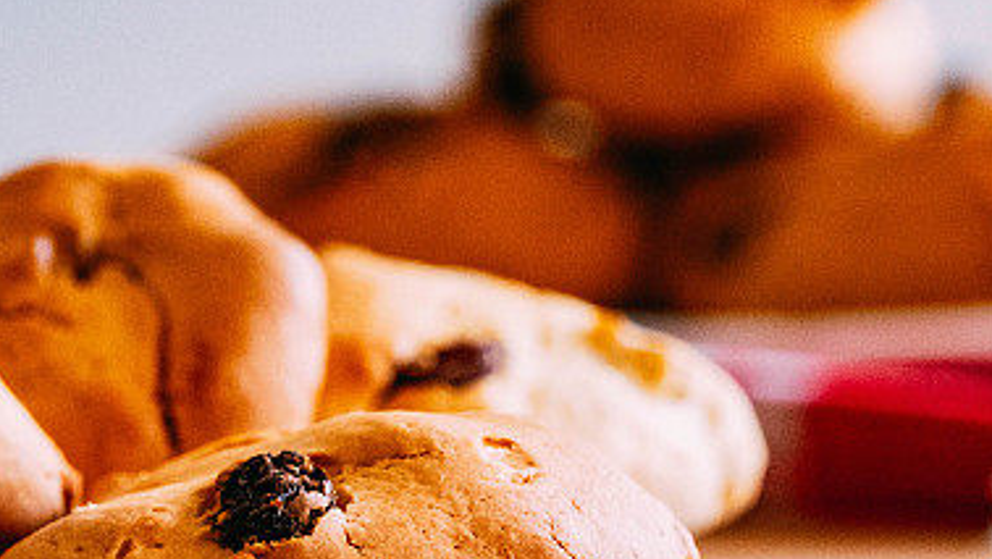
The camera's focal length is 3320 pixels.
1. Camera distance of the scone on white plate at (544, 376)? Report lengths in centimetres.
47.6 cm
